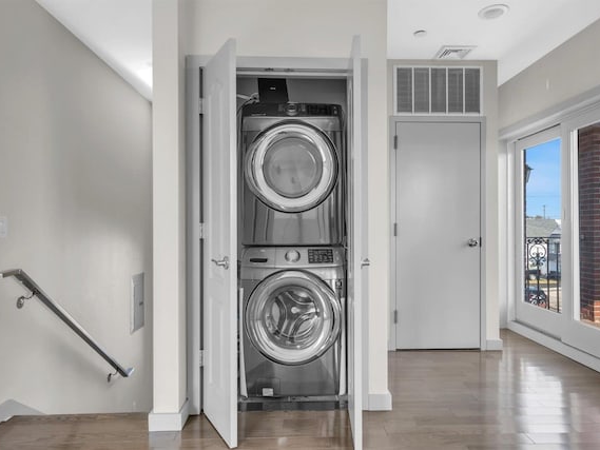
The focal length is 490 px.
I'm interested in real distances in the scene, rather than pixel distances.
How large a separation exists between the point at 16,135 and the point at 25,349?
1.33 metres

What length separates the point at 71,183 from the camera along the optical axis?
149 inches

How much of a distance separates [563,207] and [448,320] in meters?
1.39

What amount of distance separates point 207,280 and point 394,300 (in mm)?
2049

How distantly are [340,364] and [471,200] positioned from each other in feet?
7.00

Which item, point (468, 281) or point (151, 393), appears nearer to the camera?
point (468, 281)

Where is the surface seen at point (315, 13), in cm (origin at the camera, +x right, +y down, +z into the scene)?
(10, -127, 293)

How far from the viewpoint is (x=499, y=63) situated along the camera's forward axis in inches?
174

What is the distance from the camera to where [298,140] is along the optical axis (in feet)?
9.97

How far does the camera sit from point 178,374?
8.83 feet

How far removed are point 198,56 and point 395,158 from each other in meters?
2.10

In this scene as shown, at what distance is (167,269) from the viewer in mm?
2698

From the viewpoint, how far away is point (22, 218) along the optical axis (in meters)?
3.07

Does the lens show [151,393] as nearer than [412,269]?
No

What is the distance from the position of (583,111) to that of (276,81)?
2.47 m

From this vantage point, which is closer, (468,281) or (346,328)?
(346,328)

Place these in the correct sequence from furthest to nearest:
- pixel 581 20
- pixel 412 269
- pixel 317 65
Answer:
pixel 412 269 > pixel 581 20 > pixel 317 65

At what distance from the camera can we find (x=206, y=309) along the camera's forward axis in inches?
114

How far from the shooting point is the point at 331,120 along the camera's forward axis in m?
3.08

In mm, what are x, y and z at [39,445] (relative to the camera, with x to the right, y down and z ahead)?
(-1283, 1086, 2436)

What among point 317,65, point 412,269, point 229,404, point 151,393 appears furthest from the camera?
point 151,393

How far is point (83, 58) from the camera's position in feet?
13.1

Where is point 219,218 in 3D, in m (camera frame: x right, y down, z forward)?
(-0.42, -0.03, 2.61)
